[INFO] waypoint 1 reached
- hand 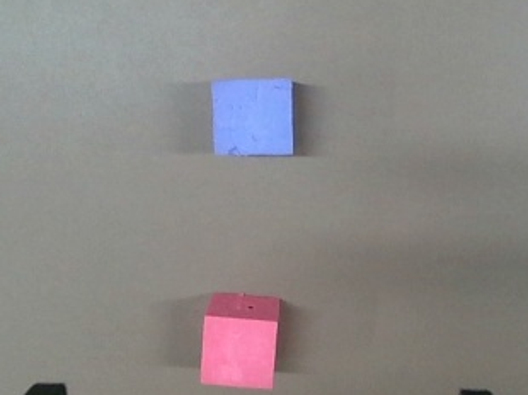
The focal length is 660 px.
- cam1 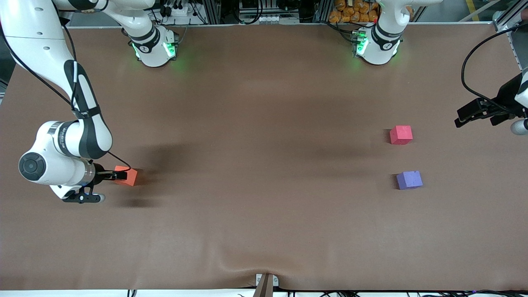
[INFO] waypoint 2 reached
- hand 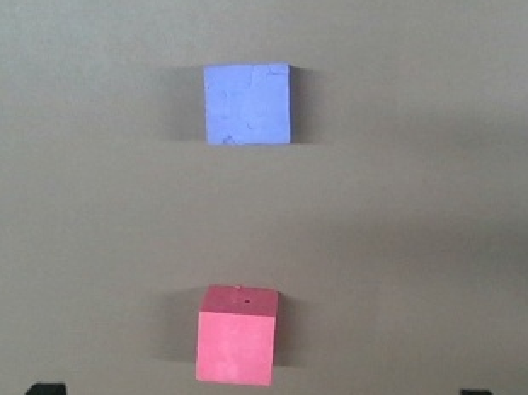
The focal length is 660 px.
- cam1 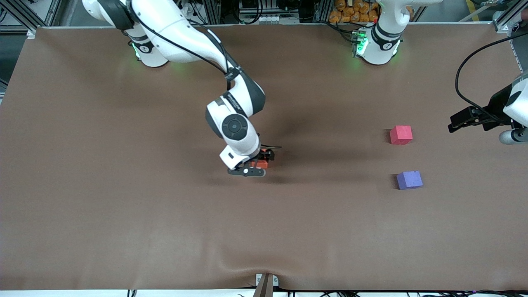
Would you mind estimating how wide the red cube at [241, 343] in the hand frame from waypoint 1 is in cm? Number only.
6.2
